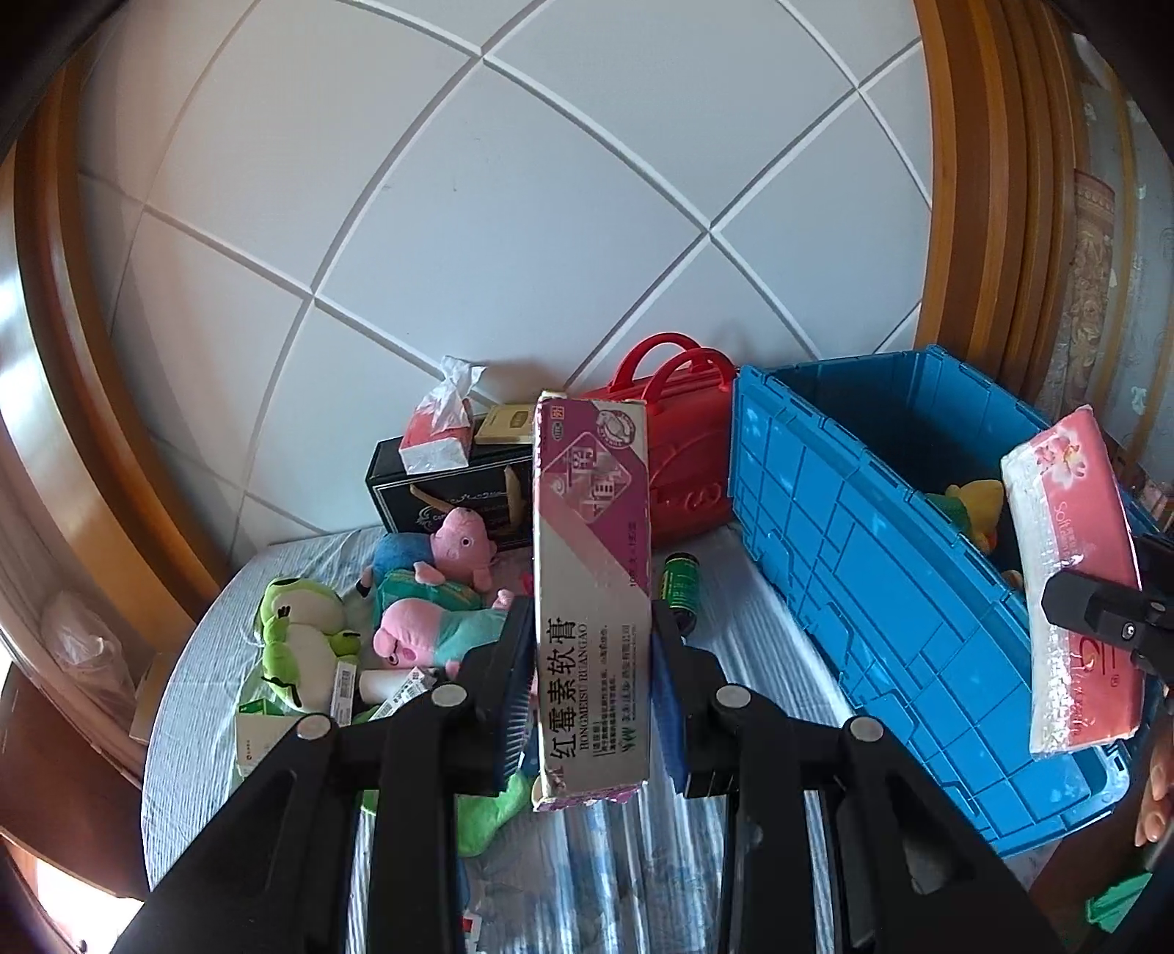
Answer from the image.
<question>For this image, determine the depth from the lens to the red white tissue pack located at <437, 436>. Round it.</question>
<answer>22 inches.</answer>
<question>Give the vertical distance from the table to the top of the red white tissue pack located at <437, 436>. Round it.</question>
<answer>11 inches.</answer>
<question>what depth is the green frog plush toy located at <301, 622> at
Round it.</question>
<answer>20 inches.</answer>
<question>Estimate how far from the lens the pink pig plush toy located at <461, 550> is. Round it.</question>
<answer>24 inches.</answer>
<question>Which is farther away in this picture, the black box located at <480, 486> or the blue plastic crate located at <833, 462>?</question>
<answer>The black box.</answer>
